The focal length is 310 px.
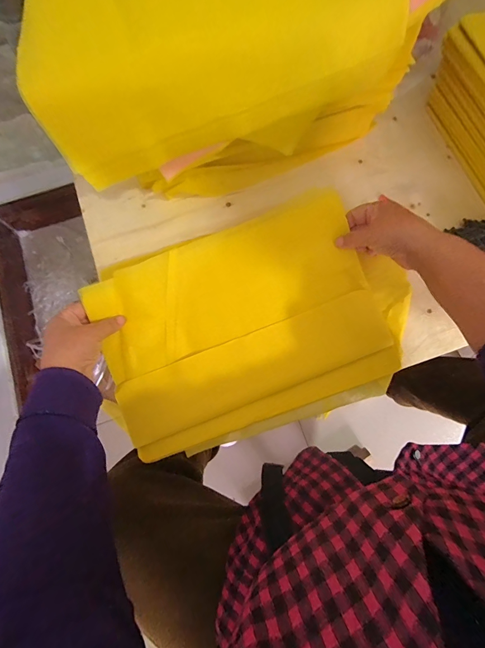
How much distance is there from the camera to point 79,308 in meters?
0.383

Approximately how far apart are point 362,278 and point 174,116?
0.967 feet

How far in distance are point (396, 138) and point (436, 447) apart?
1.556 feet

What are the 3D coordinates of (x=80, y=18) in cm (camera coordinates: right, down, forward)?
(-14.8, -27.9, 28.6)

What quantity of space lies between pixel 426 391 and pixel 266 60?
60.7cm

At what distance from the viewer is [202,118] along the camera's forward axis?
1.050ft

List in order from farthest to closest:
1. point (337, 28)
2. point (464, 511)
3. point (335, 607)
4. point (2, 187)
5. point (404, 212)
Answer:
1. point (2, 187)
2. point (404, 212)
3. point (337, 28)
4. point (464, 511)
5. point (335, 607)

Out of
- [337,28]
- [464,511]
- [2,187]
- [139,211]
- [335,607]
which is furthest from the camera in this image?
[2,187]

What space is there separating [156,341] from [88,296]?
99mm

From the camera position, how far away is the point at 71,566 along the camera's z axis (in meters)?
0.253

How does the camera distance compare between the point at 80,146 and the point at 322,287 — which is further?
the point at 322,287

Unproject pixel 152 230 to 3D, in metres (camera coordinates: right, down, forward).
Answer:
(-0.139, -0.143, 0.481)

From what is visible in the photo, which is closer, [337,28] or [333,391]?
[337,28]

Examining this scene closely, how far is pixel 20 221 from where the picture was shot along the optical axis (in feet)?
3.000

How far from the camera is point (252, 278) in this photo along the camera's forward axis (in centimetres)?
42.8

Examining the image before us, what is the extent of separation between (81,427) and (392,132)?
61.1 centimetres

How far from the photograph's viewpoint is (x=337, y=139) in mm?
489

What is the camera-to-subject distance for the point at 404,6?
29.4 centimetres

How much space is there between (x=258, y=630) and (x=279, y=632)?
13 millimetres

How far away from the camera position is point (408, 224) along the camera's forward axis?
0.347 metres

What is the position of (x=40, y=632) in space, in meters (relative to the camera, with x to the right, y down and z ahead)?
(-0.139, 0.211, 0.215)

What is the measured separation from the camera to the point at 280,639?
0.192 metres

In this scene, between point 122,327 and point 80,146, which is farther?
point 122,327
